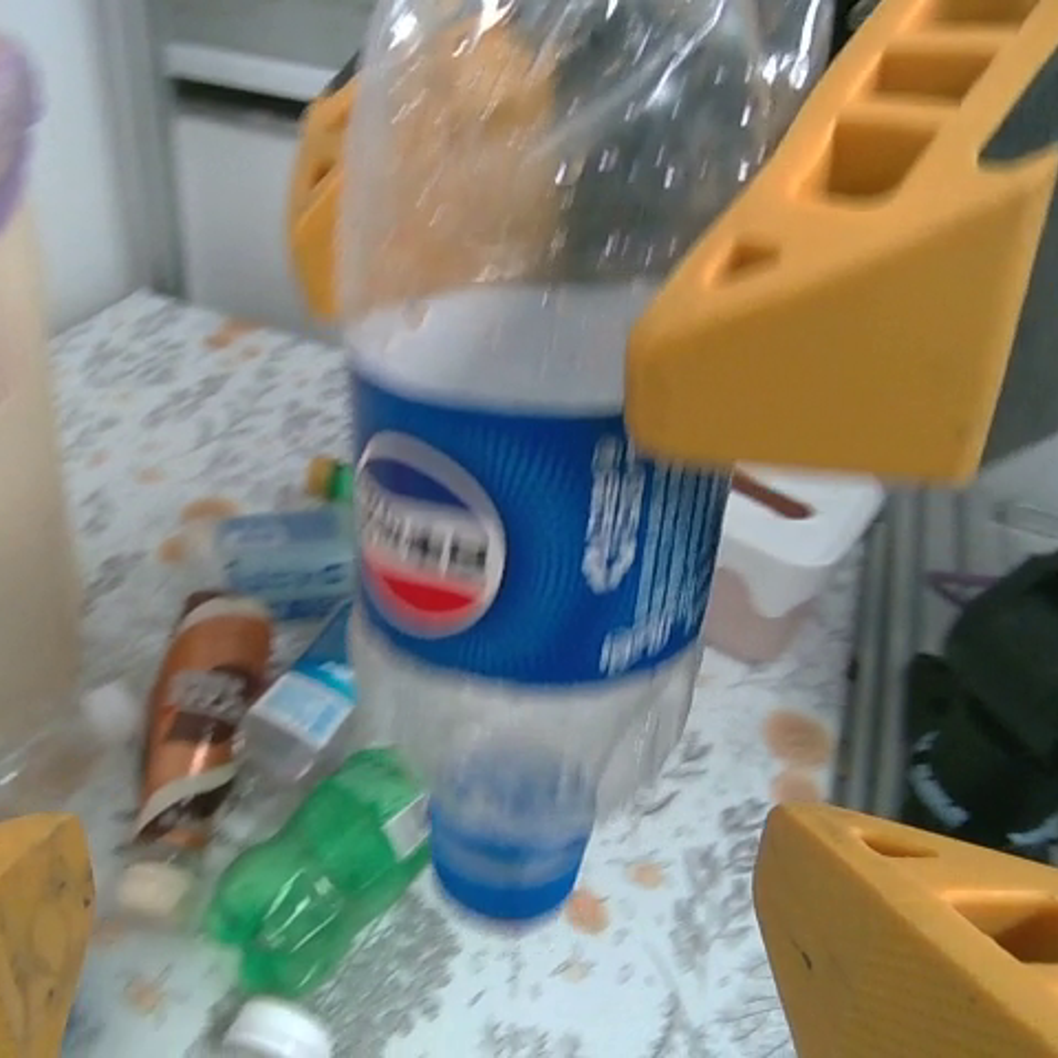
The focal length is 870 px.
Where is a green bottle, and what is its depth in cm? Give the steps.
Pixel: (298, 893)
Edges: (283, 828), (366, 922)
Apparent size = sqrt((366 - 283)^2 + (922 - 828)^2) = 125 px
Actual size ≈ 5.2 cm
Distance = focal length * actual size / apparent size = 870 * 5.2 / 125 = 36.2 cm
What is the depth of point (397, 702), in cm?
13.0
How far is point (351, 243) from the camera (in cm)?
10.7
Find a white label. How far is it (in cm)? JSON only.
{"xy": [406, 832], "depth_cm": 37.6}
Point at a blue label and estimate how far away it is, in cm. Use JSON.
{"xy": [538, 556], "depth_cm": 10.7}
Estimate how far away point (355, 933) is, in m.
0.352
